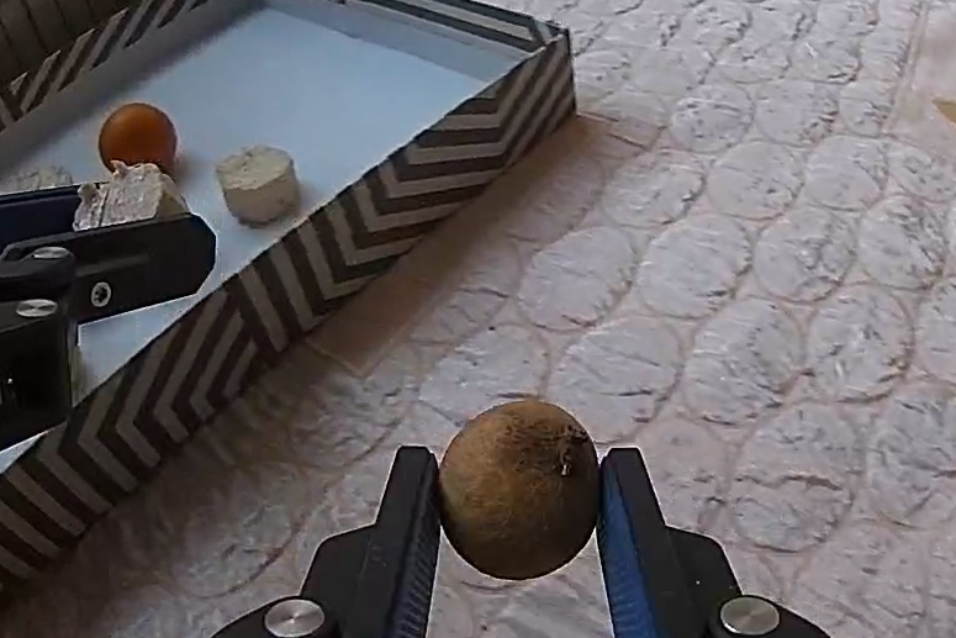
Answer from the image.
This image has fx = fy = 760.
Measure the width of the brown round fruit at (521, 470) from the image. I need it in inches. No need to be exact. 1
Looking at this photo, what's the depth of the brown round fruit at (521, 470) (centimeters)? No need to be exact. 11
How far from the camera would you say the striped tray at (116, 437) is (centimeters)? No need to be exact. 18
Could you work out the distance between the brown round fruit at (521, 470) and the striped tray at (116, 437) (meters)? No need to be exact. 0.13
